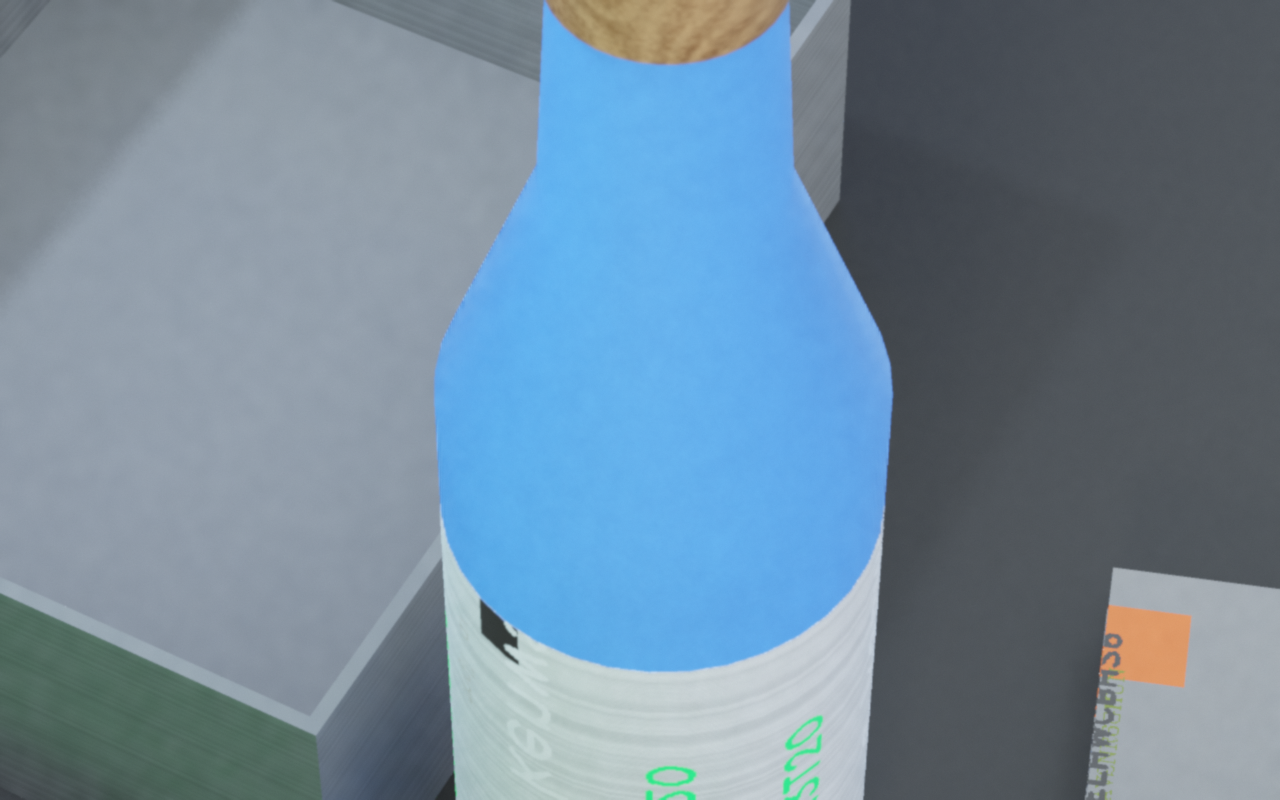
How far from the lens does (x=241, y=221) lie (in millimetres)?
760

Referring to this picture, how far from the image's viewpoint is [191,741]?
25.41 inches

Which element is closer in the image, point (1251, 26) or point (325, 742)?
point (325, 742)

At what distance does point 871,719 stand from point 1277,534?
0.079 meters

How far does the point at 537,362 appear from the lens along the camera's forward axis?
53.6cm

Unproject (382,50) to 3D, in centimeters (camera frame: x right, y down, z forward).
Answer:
(-4.7, -6.4, 78.7)

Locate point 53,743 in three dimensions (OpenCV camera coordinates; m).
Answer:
(-0.091, 0.053, 0.668)

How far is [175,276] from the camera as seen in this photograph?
0.752 meters

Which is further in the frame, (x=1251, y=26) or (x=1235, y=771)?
(x=1251, y=26)

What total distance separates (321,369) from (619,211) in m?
0.231

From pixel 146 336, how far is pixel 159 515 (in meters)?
0.039

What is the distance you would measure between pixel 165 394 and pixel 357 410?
33mm

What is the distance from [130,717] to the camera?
650mm

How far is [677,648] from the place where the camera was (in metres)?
0.558

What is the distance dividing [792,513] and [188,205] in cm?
24.4

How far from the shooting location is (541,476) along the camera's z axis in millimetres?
542

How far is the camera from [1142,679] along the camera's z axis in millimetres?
687

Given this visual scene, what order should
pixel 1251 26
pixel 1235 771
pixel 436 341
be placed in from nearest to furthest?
pixel 1235 771
pixel 436 341
pixel 1251 26

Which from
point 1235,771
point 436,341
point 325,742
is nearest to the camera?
point 325,742

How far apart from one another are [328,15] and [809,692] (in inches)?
10.00

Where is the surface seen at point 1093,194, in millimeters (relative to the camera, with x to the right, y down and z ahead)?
(81, -37, 769)

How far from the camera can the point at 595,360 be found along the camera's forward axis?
530mm
